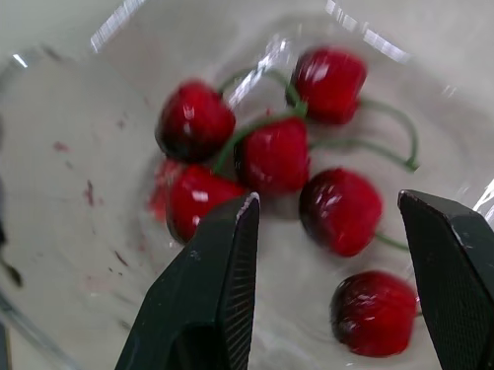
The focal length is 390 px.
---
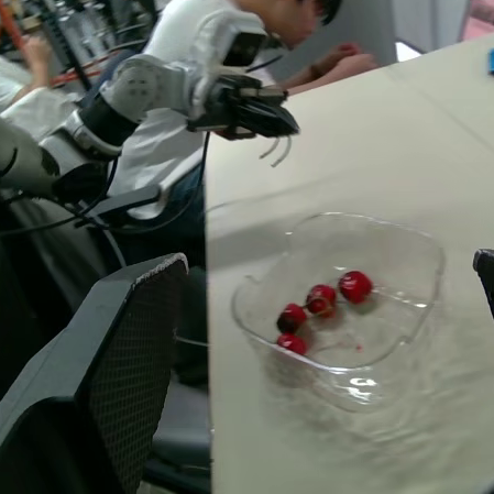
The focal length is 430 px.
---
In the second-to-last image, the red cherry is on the right.
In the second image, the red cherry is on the right.
